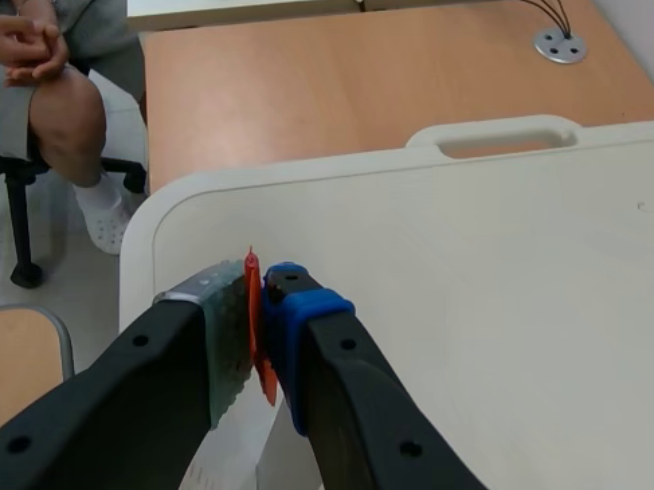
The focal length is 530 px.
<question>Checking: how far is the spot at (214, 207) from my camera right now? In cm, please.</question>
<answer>~33.4 centimeters</answer>
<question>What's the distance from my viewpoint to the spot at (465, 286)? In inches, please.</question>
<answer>~12.4 inches</answer>
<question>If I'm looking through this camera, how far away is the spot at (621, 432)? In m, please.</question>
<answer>~0.273 meters</answer>
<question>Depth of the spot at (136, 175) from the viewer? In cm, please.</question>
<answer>~140.8 centimeters</answer>
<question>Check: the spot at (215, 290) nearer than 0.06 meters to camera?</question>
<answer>no</answer>
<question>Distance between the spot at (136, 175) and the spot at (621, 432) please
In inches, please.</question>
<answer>~53.1 inches</answer>
